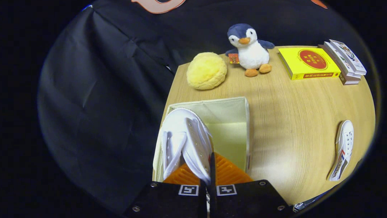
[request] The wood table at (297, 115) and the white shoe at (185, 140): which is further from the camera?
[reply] the wood table
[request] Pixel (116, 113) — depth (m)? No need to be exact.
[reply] approximately 0.65 m
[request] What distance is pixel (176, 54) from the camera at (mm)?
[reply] approximately 811 mm
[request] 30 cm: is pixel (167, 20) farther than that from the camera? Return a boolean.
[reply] true
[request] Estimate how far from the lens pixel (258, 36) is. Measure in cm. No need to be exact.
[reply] approximately 42 cm
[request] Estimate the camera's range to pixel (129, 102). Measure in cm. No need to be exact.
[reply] approximately 76 cm
